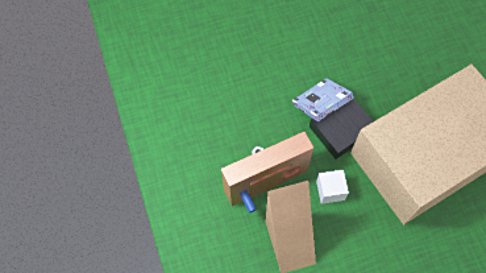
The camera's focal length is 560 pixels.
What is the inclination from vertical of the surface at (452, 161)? ~90 deg.
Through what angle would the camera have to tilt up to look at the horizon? ~66 deg.
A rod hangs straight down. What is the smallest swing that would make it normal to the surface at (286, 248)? ~61 deg.
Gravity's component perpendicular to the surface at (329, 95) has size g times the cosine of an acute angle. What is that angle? ~33 deg.
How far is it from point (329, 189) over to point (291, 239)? ~0.111 m.
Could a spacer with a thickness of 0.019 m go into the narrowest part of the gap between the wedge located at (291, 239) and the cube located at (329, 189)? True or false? True.
